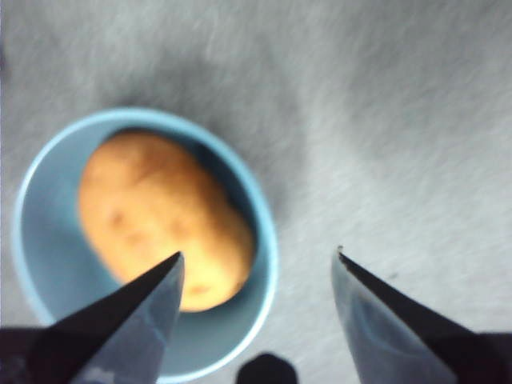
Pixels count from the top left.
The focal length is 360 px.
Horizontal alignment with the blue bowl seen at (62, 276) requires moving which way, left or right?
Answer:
Left
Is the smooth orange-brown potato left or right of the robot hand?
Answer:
Left
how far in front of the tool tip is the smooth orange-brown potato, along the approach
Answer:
Approximately 21 mm
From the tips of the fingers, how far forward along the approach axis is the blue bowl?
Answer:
Approximately 38 mm
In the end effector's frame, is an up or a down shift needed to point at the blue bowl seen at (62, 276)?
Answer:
Down
